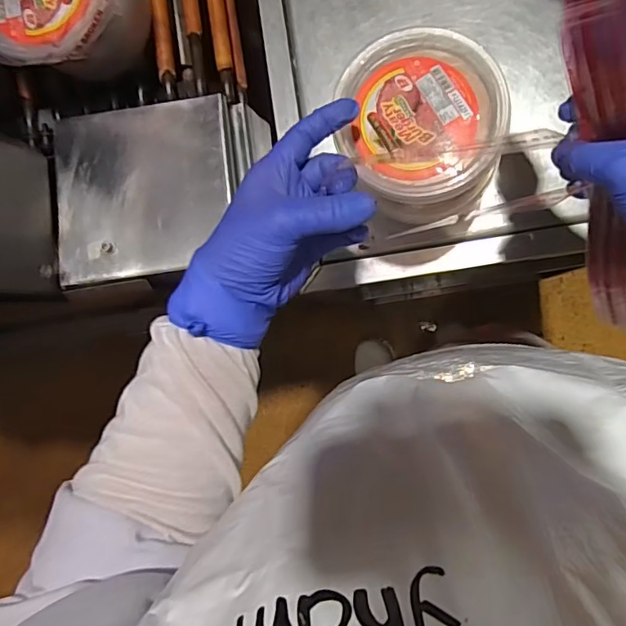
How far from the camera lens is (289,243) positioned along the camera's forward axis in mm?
289

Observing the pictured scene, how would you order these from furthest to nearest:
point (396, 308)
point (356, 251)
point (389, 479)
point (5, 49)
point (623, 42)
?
point (396, 308) → point (356, 251) → point (5, 49) → point (623, 42) → point (389, 479)

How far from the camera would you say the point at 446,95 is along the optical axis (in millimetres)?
349

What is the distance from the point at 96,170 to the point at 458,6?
1.199 feet

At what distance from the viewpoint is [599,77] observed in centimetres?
27.3

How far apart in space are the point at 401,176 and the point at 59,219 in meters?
0.29

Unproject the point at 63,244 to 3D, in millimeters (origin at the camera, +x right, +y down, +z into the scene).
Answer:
(-203, -57, 448)

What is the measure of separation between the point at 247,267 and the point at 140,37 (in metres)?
0.28

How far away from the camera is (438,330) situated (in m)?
1.31

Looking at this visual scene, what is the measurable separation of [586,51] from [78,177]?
39.6 centimetres

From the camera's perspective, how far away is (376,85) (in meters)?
0.36

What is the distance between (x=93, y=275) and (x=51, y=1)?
0.21m

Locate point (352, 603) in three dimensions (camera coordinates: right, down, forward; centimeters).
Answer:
(1.2, 8.4, 15.6)

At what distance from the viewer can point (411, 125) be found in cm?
35.5

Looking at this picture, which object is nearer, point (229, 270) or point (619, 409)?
point (619, 409)

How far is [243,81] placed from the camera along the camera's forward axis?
49.0cm

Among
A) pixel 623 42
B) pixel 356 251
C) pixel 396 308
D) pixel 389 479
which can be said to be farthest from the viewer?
pixel 396 308

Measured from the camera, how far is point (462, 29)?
0.47m

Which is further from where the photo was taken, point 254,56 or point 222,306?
point 254,56

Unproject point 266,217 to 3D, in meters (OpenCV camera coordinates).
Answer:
(-0.025, -0.053, 0.291)

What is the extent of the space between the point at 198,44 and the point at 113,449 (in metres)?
0.34

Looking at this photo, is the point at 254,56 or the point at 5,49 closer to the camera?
the point at 5,49

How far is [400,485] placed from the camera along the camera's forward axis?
0.619 feet
